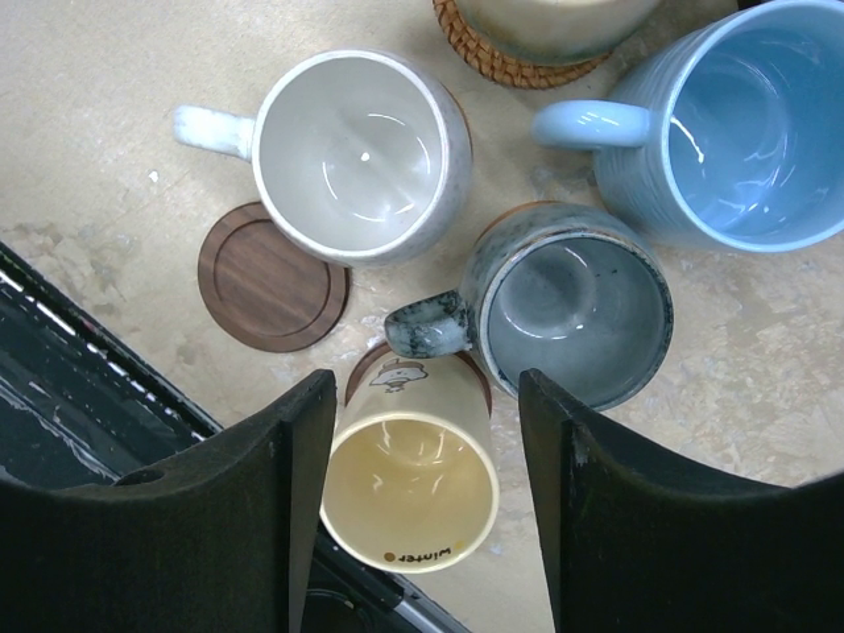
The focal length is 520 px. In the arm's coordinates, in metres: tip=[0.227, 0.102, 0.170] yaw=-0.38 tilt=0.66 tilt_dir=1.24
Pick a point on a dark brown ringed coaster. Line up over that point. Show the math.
Dark brown ringed coaster: pixel (277, 297)
Spot straight below the gripper: (436, 315)
Error right in the picture ≈ -0.096 m
Error up in the picture ≈ -0.005 m, after correcting for the viewing angle (in raw pixels, the point is above the landing spot)
Picture right, in the arm's axes = (cos(yaw), sin(yaw)) = (cos(-0.38), sin(-0.38)) = (0.929, -0.371)
Picture up, in the arm's axes = (-sin(yaw), cos(yaw)) = (0.371, 0.929)
Move = error right × picture right + error up × picture up = -0.096 × (0.929, -0.371) + (-0.005) × (0.371, 0.929) = (-0.091, 0.031) m
Target = tip + move = (0.227, 0.102) + (-0.091, 0.031) = (0.136, 0.133) m
Distance to move = √((-0.091)² + 0.031²) = 0.096 m
Lined up already (within 0.02 m)? 0.096 ≥ 0.02, so no
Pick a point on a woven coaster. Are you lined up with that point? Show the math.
Woven coaster: pixel (503, 69)
Spot straight below the gripper: (436, 315)
Error right in the picture ≈ 0.033 m
Error up in the picture ≈ 0.117 m
Picture right, in the arm's axes = (cos(yaw), sin(yaw)) = (cos(-0.38), sin(-0.38)) = (0.929, -0.371)
Picture up, in the arm's axes = (-sin(yaw), cos(yaw)) = (0.371, 0.929)
Move = error right × picture right + error up × picture up = 0.033 × (0.929, -0.371) + 0.117 × (0.371, 0.929) = (0.074, 0.096) m
Target = tip + move = (0.227, 0.102) + (0.074, 0.096) = (0.301, 0.198) m
Distance to move = √(0.074² + 0.096²) = 0.121 m
Lined up (within 0.02 m)? 0.121 ≥ 0.02, so no
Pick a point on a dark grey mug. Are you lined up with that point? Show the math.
Dark grey mug: pixel (563, 296)
Spot straight below the gripper: (436, 315)
Error right in the picture ≈ 0.070 m
Error up in the picture ≈ -0.002 m
Picture right, in the arm's axes = (cos(yaw), sin(yaw)) = (cos(-0.38), sin(-0.38)) = (0.929, -0.371)
Picture up, in the arm's axes = (-sin(yaw), cos(yaw)) = (0.371, 0.929)
Move = error right × picture right + error up × picture up = 0.070 × (0.929, -0.371) + (-0.002) × (0.371, 0.929) = (0.064, -0.028) m
Target = tip + move = (0.227, 0.102) + (0.064, -0.028) = (0.291, 0.074) m
Distance to move = √(0.064² + (-0.028)²) = 0.070 m
Lined up (within 0.02 m)? 0.070 ≥ 0.02, so no
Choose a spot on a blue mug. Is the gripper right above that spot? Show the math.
Blue mug: pixel (716, 139)
Spot straight below the gripper: (436, 315)
Error right in the picture ≈ 0.145 m
Error up in the picture ≈ 0.081 m
Picture right, in the arm's axes = (cos(yaw), sin(yaw)) = (cos(-0.38), sin(-0.38)) = (0.929, -0.371)
Picture up, in the arm's axes = (-sin(yaw), cos(yaw)) = (0.371, 0.929)
Move = error right × picture right + error up × picture up = 0.145 × (0.929, -0.371) + 0.081 × (0.371, 0.929) = (0.165, 0.021) m
Target = tip + move = (0.227, 0.102) + (0.165, 0.021) = (0.392, 0.123) m
Distance to move = √(0.165² + 0.021²) = 0.166 m
Lined up (within 0.02 m)? 0.166 ≥ 0.02, so no
